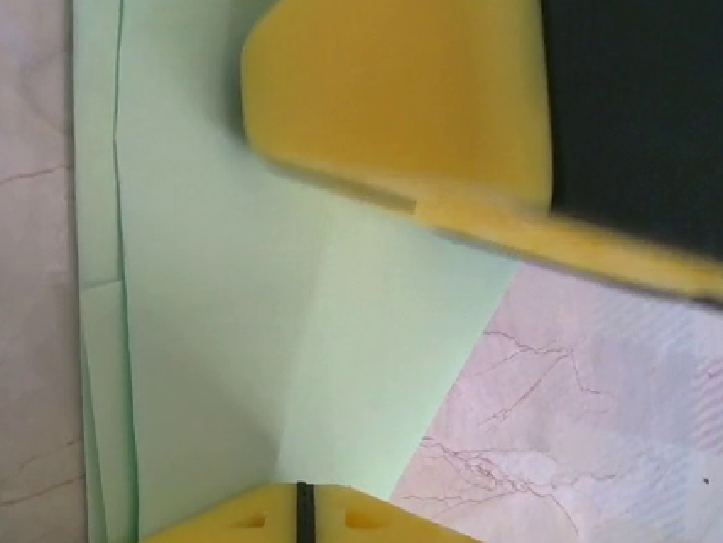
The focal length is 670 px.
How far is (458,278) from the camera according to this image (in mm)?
132

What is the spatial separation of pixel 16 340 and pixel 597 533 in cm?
19.8

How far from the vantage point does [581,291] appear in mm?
184

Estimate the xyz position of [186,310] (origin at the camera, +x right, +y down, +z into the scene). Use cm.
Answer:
(-2.2, 0.5, 8.1)

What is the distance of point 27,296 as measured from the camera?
6.5 cm

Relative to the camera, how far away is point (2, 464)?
2.52 inches

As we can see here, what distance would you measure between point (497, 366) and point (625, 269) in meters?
0.064

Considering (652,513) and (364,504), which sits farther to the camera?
(652,513)

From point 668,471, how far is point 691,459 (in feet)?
0.124

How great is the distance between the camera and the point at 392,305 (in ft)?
0.378

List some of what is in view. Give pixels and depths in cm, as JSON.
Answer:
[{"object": "paper", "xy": [259, 286], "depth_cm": 9.0}]

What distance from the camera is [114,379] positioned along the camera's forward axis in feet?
0.241

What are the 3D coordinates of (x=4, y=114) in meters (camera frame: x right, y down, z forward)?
(-0.035, -0.015, 0.061)

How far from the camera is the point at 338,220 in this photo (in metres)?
0.102

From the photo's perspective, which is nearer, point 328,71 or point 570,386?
point 328,71

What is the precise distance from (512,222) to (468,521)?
9.4cm

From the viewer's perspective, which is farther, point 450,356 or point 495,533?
point 495,533

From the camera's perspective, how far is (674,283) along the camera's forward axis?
86 mm
